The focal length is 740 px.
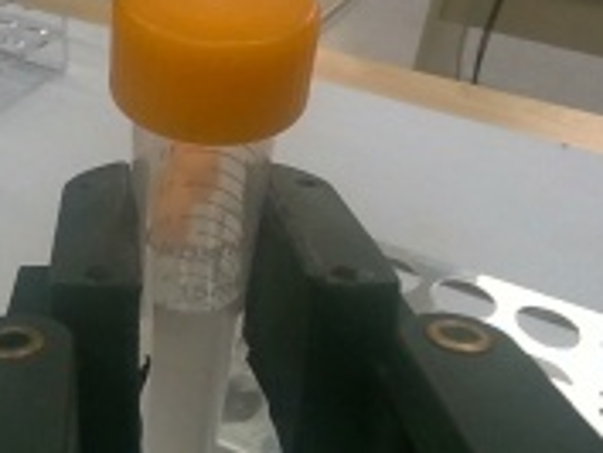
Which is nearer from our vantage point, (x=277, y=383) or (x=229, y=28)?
(x=229, y=28)

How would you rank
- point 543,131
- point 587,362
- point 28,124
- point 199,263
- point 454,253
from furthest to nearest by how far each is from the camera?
point 543,131, point 28,124, point 454,253, point 587,362, point 199,263

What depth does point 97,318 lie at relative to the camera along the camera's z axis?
71mm

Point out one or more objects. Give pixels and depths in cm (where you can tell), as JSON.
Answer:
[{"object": "metal rack", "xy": [522, 338]}, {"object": "orange cap", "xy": [209, 49], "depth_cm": 6.2}]

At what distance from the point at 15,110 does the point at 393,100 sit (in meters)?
0.243

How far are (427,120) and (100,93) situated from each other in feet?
0.676

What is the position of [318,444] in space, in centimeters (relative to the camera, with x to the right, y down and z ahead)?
(0.1, 2.4, 8.3)

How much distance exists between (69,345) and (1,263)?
279 millimetres

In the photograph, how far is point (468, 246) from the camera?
38.8 cm

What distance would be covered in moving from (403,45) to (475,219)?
6.787ft

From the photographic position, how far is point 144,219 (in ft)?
0.259

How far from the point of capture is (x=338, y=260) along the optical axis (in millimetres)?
79

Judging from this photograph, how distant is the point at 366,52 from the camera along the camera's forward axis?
7.629 feet

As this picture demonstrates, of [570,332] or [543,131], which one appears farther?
[543,131]

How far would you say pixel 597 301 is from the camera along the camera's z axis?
36.9 centimetres

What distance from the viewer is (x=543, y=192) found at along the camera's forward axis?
0.439 m

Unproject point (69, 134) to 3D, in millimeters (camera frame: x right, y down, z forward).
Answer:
(-135, -54, 418)

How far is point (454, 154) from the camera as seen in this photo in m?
0.459
